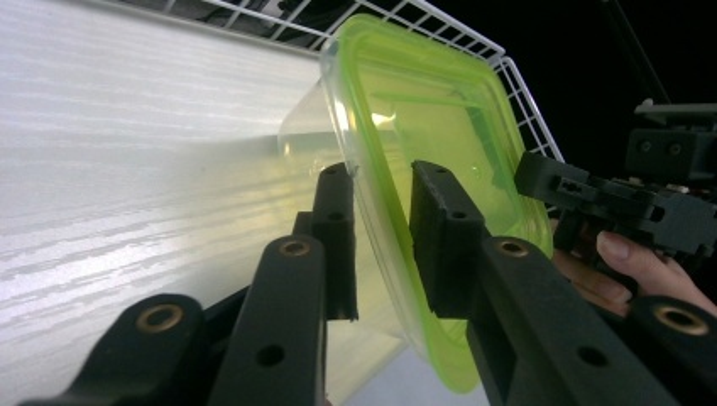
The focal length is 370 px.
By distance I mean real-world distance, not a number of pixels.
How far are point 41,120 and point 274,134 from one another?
0.08 meters

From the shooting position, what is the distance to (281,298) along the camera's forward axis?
0.06m

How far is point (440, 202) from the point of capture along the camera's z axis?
0.294ft

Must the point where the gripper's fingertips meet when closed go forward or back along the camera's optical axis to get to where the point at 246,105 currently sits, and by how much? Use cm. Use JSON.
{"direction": "forward", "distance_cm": 5.4}

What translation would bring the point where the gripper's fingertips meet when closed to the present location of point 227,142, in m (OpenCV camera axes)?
(-0.058, -0.020, 0.042)

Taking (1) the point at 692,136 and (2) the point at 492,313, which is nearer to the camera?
(2) the point at 492,313

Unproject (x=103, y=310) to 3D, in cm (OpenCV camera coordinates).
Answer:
(-7.4, 3.1, 10.6)

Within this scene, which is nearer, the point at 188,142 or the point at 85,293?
the point at 85,293

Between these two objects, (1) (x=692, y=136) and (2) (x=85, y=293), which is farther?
(1) (x=692, y=136)

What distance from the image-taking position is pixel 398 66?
17.1 centimetres

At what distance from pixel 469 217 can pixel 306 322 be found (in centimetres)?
4.5

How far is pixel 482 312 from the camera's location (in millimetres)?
77

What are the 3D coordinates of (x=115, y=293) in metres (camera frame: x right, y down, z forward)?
(-0.073, 0.027, 0.109)

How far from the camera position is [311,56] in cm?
20.3

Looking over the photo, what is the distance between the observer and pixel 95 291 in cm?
10.6

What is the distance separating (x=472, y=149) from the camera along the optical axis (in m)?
0.20

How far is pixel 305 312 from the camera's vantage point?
60 mm

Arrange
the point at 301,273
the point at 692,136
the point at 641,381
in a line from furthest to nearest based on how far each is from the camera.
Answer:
the point at 692,136, the point at 301,273, the point at 641,381

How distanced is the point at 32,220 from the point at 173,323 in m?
0.08

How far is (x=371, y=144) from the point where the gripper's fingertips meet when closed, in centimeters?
1.3

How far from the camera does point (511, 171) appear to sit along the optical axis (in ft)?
0.69

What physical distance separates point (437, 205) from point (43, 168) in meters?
0.11

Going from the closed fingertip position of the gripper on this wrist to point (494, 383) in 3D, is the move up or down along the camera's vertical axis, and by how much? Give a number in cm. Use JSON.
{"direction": "down", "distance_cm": 3.9}

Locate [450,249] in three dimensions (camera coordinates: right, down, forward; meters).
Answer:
(0.021, 0.011, 0.085)

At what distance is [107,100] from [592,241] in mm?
266

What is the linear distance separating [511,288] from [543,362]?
0.01 metres

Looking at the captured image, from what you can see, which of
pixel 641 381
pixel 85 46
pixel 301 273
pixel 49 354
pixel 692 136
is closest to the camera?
pixel 641 381
